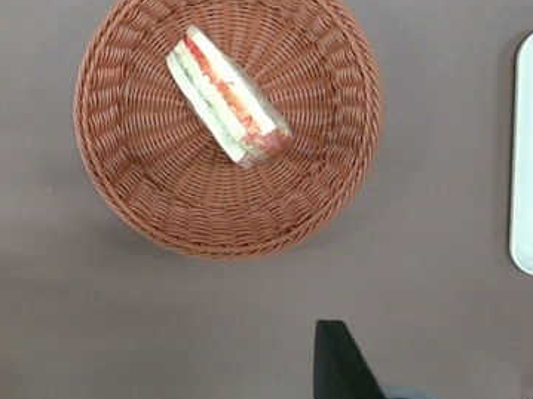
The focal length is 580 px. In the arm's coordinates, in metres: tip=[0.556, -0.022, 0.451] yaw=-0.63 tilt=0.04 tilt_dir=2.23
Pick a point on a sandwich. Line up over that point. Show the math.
Sandwich: at (226, 98)
Going straight down, the gripper lands at: (196, 130)
Gap right in the image ≈ 0.030 m
Gap up in the image ≈ 0.039 m
Image right, in the arm's axes = (cos(yaw), sin(yaw)) = (cos(-0.63), sin(-0.63)) = (0.808, -0.589)
Image up, in the arm's axes = (-sin(yaw), cos(yaw)) = (0.589, 0.808)
Move = gap right × image right + gap up × image up = 0.030 × (0.808, -0.589) + 0.039 × (0.589, 0.808) = (0.047, 0.014) m
Goal = tip + move = (0.556, -0.022) + (0.047, 0.014) = (0.603, -0.008) m
Distance to move = √(0.047² + 0.014²) = 0.049 m
Lined up before the move (within 0.02 m)? 0.049 ≥ 0.02, so no
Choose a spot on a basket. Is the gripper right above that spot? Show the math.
Basket: at (122, 138)
Going straight down, the gripper lands at: (196, 130)
Gap right in the image ≈ -0.076 m
Gap up in the image ≈ -0.008 m
Image right, in the arm's axes = (cos(yaw), sin(yaw)) = (cos(-0.63), sin(-0.63)) = (0.808, -0.589)
Image up, in the arm's axes = (-sin(yaw), cos(yaw)) = (0.589, 0.808)
Move = gap right × image right + gap up × image up = -0.076 × (0.808, -0.589) + (-0.008) × (0.589, 0.808) = (-0.066, 0.038) m
Goal = tip + move = (0.556, -0.022) + (-0.066, 0.038) = (0.490, 0.016) m
Distance to move = √((-0.066)² + 0.038²) = 0.076 m
Lined up (within 0.02 m)? 0.076 ≥ 0.02, so no
